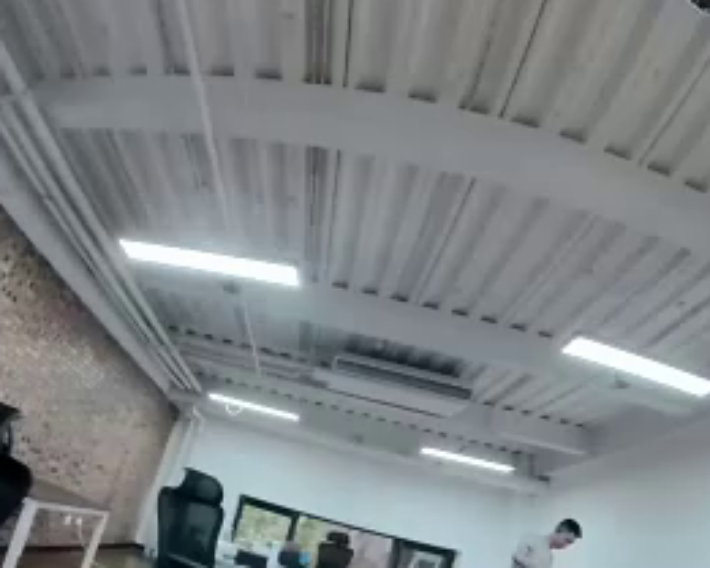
If I'm looking through this camera, how far away is the spot at pixel (537,493)? Answer in m. Round it.
Answer: 5.1 m.
Guess how far the spot at pixel (218,308) is from the lens. Answer in m. Round it.
Answer: 4.0 m.
Q: distance between the spot at pixel (537,493) and the spot at pixel (218,308)? Answer in m. Round it.
Answer: 4.8 m.
Looking at this photo, is the spot at pixel (382,172) or the spot at pixel (420,332) farther from where the picture was taken?
Answer: The spot at pixel (420,332).
The spot at pixel (63,387) or the spot at pixel (621,482): which one is nearer the camera?
Answer: The spot at pixel (63,387).
Along the viewing direction, how far away is the spot at pixel (50,178)? Answer in m. Round it.
Answer: 2.1 m.
Estimate the true distance between the spot at pixel (382,172) and the spot at pixel (621,482). Answer in m. Round it.
Answer: 4.0 m.
